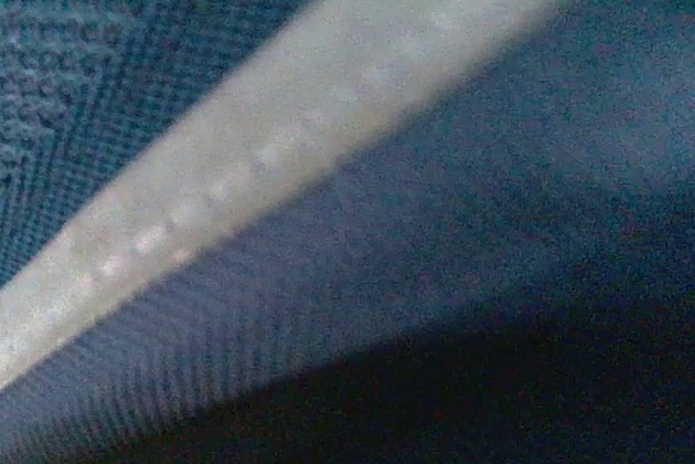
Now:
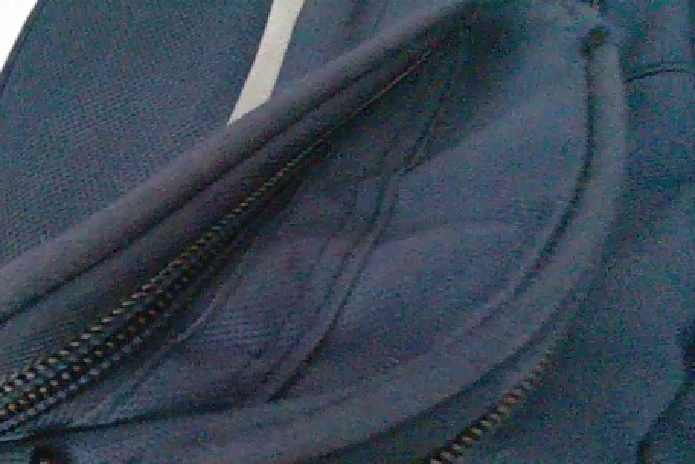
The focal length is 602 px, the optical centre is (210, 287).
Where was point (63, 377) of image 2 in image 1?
moved
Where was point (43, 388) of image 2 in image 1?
moved
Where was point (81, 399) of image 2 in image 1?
moved
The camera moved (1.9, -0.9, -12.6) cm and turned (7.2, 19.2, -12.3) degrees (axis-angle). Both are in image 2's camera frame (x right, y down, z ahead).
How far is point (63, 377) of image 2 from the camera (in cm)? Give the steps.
Same point in image 1: it moved, so can't triangulate
Estimated depth ≈ 8.9 cm
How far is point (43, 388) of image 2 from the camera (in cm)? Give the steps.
Same point in image 1: it moved, so can't triangulate
Estimated depth ≈ 8.9 cm
